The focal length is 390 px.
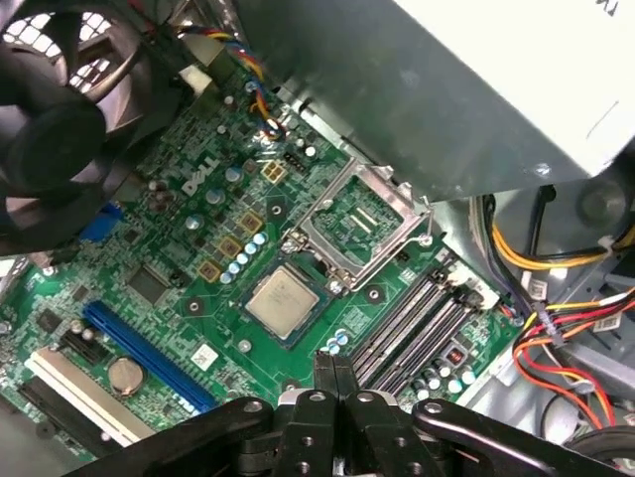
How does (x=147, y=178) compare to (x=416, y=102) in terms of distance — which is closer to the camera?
(x=416, y=102)

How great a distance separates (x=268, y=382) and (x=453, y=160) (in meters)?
0.167

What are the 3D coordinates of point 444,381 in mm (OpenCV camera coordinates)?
(75, 79, 230)

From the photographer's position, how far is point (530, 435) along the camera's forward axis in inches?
3.59

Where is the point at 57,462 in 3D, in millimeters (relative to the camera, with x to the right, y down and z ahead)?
(-159, 133, 239)

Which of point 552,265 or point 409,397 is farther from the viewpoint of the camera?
point 409,397

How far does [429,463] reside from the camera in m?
0.078

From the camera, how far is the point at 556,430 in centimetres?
24.9

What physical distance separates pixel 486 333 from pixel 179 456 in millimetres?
199

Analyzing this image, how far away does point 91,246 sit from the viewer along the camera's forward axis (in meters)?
0.232

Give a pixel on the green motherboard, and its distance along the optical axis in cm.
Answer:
(188, 288), 23.3 cm

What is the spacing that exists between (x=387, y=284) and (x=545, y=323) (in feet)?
0.272

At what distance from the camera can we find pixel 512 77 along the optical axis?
3.35 inches

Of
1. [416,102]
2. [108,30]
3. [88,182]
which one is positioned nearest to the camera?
[416,102]

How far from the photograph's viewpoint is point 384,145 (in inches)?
7.43

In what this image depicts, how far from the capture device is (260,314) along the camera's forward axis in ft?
0.743

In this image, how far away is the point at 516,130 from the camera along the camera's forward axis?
0.093 metres

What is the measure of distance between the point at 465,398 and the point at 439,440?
0.162 meters
